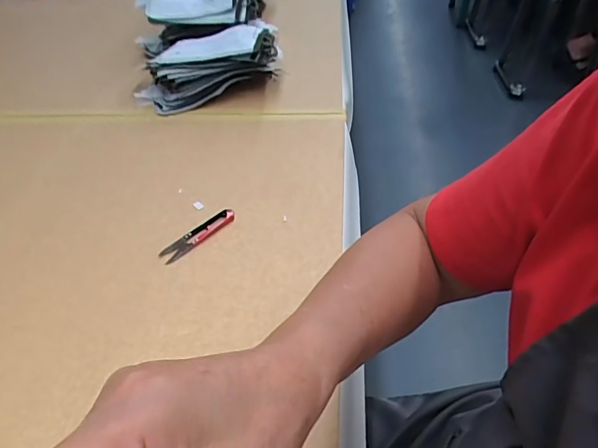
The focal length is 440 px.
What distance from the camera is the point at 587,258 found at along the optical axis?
0.806 ft

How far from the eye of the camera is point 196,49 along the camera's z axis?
776 mm

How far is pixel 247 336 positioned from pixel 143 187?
0.932ft

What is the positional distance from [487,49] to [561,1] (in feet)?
1.585

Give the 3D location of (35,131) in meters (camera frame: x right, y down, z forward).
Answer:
(-0.428, -0.150, 0.695)

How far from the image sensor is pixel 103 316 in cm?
45.8

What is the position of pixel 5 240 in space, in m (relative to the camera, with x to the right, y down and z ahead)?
(-0.374, 0.021, 0.541)

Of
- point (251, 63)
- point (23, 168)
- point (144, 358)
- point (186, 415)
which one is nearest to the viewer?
point (186, 415)

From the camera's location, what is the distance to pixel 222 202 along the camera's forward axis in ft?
1.894

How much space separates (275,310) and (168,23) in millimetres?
685

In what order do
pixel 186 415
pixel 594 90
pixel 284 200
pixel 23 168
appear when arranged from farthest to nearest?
1. pixel 23 168
2. pixel 284 200
3. pixel 594 90
4. pixel 186 415

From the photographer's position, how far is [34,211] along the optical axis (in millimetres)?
578

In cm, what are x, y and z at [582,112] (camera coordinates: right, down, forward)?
(15.4, -6.1, 25.2)

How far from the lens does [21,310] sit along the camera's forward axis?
1.522ft

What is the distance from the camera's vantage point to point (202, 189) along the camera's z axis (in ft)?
1.946

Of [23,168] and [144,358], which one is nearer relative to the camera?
[144,358]

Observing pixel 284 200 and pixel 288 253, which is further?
pixel 284 200

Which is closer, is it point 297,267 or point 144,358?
point 144,358

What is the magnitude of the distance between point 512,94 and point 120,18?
5.670 ft

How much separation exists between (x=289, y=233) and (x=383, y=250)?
0.227 m

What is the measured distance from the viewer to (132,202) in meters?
0.585

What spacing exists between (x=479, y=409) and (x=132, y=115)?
0.661 m

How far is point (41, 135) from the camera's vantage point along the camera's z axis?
687 mm
